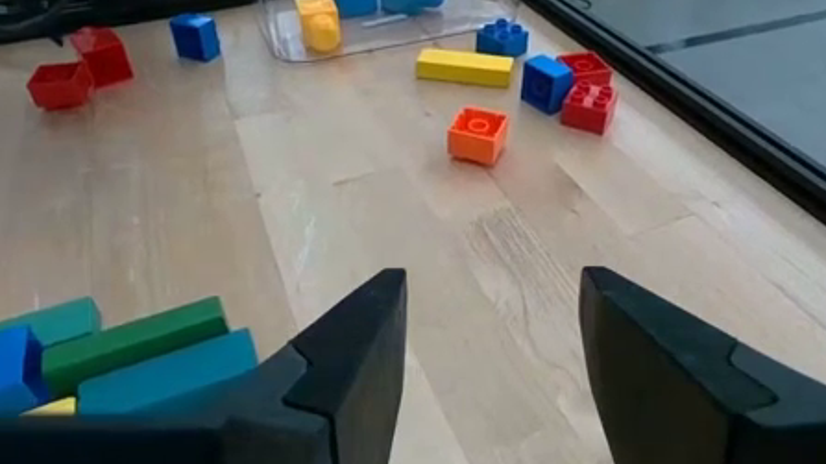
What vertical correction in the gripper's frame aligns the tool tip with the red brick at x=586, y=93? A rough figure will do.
Down: 3 centimeters.

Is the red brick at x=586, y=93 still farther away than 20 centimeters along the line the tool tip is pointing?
Yes.

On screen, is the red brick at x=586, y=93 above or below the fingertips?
Above.

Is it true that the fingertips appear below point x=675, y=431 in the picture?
No.

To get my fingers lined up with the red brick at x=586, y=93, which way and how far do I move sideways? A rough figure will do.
Right: 9 centimeters.

